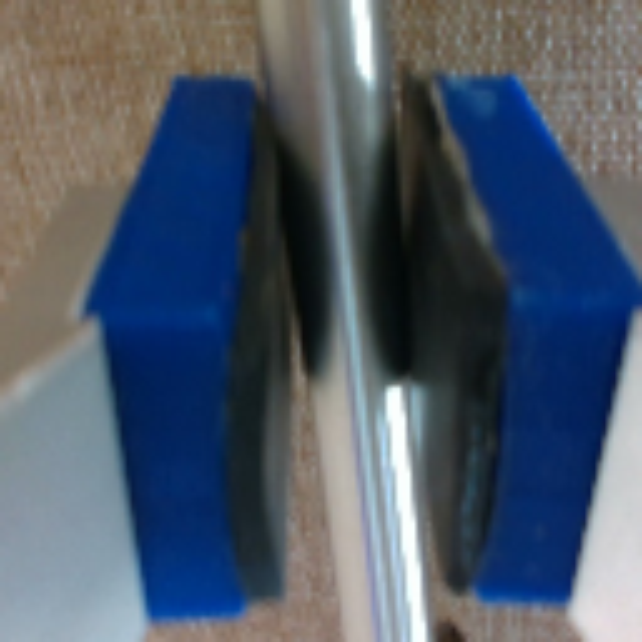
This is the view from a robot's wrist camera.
point (x=52, y=147) depth value = 24.1 cm.
point (x=273, y=619) depth value = 28.8 cm.
point (x=97, y=132) depth value = 23.7 cm.
point (x=609, y=42) depth value = 20.6 cm.
point (x=12, y=178) depth value = 24.4 cm.
point (x=12, y=72) depth value = 23.5 cm.
point (x=12, y=72) → point (x=97, y=132) length = 3.5 cm.
Euclidean point (x=52, y=147)–point (x=609, y=42) = 20.2 cm.
